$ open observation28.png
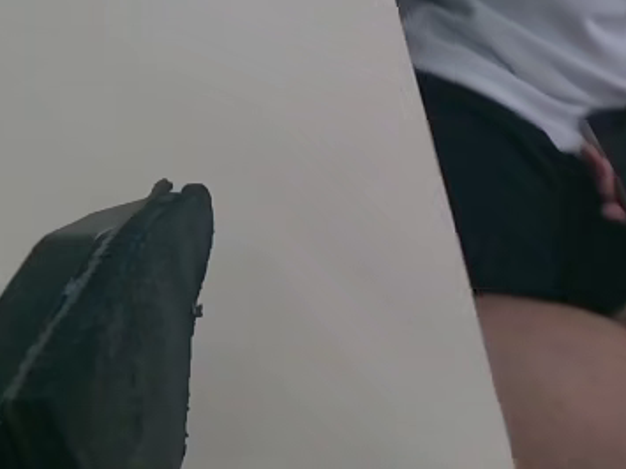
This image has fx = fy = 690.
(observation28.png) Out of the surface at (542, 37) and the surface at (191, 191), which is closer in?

The surface at (191, 191)

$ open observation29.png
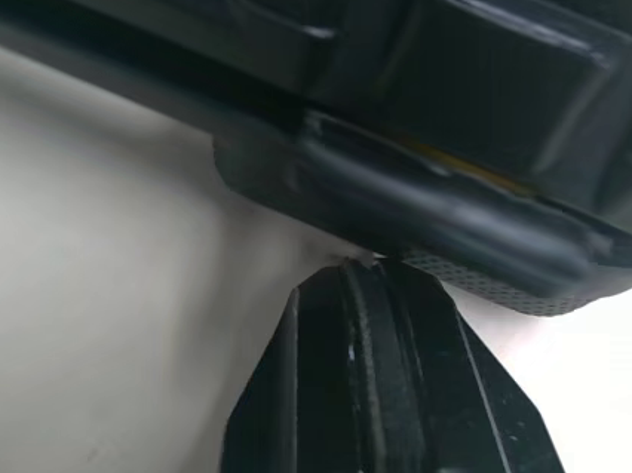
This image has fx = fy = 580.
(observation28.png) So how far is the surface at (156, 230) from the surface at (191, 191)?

23 mm

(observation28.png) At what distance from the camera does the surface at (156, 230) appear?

81 mm

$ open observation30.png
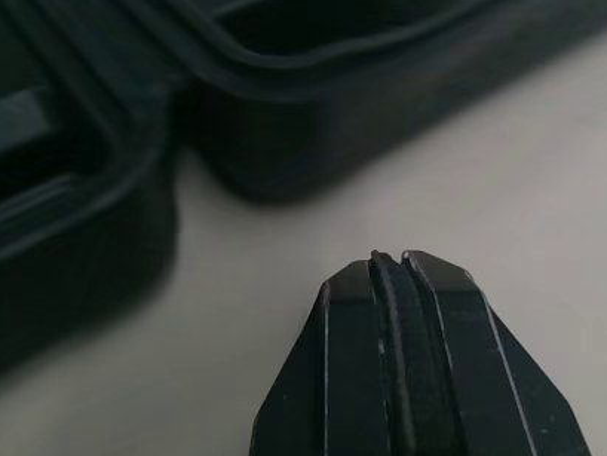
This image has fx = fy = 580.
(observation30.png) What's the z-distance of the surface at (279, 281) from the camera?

102 mm

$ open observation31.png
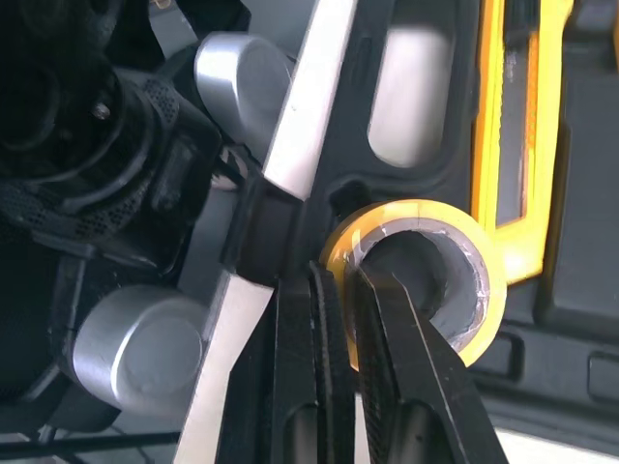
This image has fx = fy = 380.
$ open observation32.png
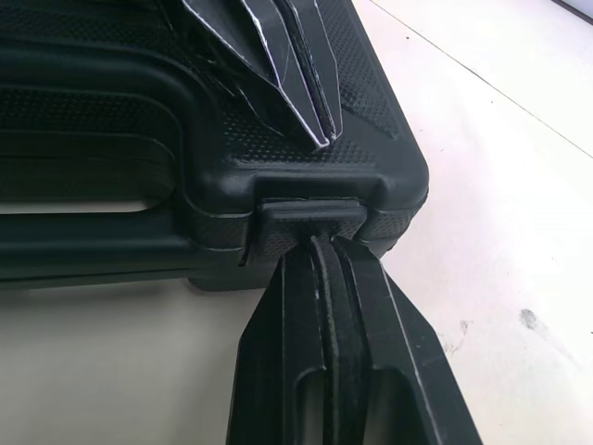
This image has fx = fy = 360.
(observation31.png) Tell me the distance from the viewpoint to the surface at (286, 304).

72 mm

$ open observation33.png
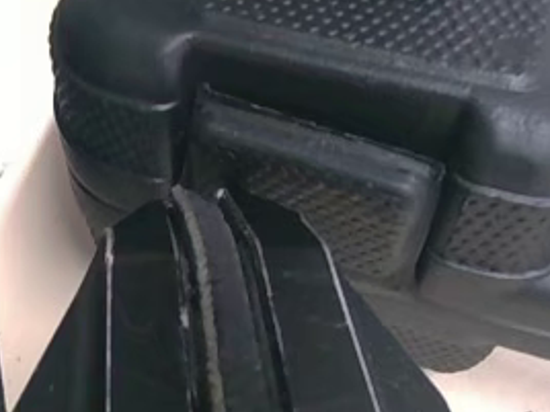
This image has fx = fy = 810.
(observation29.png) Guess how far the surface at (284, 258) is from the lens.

95 mm

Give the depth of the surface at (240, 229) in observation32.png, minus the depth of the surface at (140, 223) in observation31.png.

-183 mm

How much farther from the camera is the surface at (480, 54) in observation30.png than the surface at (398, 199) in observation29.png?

47 mm

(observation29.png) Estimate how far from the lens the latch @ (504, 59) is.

50 mm

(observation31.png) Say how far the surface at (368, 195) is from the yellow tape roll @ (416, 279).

38 mm

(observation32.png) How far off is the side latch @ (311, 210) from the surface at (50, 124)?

68 mm

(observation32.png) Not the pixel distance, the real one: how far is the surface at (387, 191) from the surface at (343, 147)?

15 mm

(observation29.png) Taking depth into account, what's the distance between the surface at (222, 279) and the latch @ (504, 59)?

57 mm

